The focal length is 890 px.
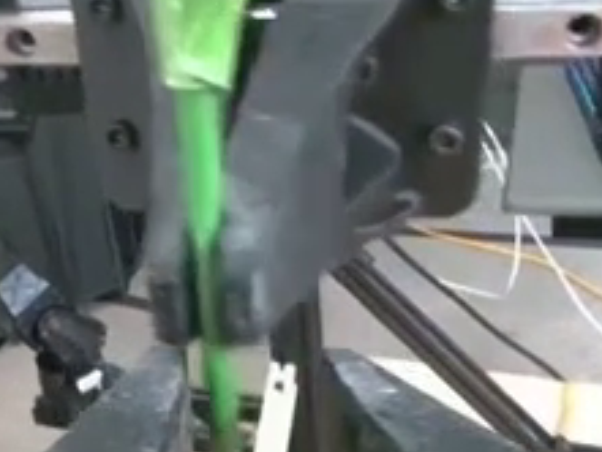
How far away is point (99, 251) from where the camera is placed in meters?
2.804

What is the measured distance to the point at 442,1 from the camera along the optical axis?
0.139 meters

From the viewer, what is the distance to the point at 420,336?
0.675 meters

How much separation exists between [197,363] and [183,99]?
0.031 meters

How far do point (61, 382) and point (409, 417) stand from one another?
78.3 centimetres

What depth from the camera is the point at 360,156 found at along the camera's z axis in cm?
14.8

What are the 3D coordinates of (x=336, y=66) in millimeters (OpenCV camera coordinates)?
(4, -21, 118)

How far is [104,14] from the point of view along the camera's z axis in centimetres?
14.4

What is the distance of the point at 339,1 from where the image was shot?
12.9 cm

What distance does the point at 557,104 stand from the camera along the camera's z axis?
4.528 ft

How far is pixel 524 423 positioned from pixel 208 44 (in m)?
0.642

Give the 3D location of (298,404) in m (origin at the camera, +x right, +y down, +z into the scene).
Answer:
(-0.005, 0.144, 0.719)

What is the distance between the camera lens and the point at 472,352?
0.710 m

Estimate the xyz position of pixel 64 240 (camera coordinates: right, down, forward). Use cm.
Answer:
(-74.2, 4.6, 268.0)

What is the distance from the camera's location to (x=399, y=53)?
14.5 centimetres

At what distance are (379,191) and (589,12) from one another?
0.047m
